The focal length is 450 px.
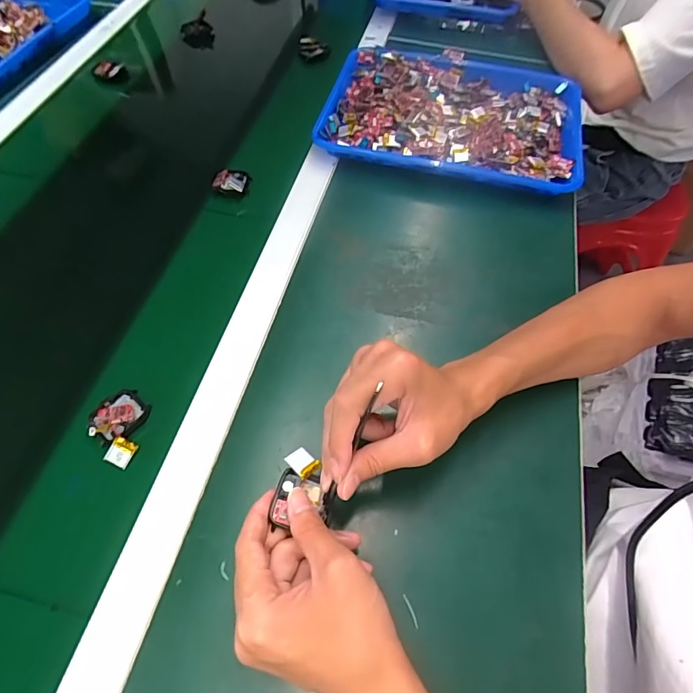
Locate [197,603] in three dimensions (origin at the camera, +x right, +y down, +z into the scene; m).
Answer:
(-0.106, 0.183, 0.319)

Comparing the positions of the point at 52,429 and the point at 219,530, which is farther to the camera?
the point at 52,429

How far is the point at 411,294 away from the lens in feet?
1.531

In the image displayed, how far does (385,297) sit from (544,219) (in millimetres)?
226

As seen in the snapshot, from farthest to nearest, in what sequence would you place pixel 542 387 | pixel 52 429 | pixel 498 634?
pixel 52 429
pixel 542 387
pixel 498 634

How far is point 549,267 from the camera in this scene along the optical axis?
0.488m

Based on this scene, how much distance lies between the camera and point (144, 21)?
166.9 centimetres

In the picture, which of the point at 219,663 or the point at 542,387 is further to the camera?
the point at 542,387

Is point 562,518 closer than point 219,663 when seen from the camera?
No

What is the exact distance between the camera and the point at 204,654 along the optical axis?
301 mm

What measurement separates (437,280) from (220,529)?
0.316 meters

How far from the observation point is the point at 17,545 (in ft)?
1.137

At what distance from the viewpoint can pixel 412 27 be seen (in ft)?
2.394

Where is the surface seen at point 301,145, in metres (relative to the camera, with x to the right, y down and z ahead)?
(-0.089, -0.400, 0.896)

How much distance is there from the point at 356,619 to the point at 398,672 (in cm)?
3.4

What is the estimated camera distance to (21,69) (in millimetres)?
683

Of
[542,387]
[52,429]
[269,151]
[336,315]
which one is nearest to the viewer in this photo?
[542,387]

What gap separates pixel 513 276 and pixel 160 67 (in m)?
2.016

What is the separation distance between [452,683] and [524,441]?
0.605 feet

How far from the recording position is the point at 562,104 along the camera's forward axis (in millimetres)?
621

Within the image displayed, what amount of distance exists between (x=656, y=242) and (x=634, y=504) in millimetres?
771

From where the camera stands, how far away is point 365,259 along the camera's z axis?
1.606 ft

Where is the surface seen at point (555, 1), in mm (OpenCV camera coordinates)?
(351, -578, 754)
